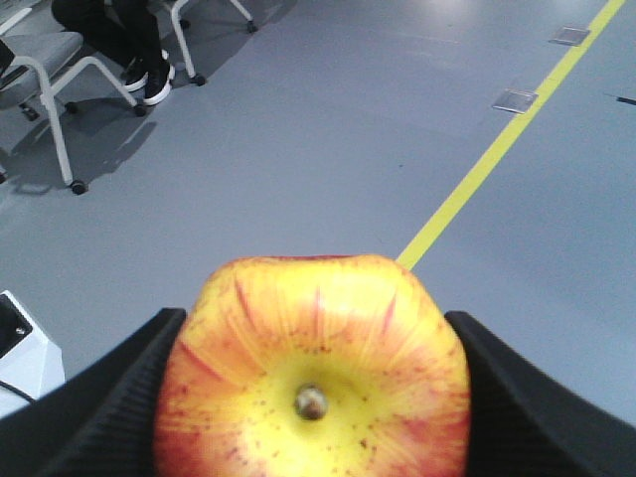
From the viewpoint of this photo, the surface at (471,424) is 0.098 metres away.
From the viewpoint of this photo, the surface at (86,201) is 2.046 metres away.
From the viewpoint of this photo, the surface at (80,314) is 1.627 metres away.
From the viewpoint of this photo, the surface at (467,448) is 0.097 metres away.
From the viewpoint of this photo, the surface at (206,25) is 2.926 metres away.
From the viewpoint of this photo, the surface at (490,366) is 0.094 metres away.
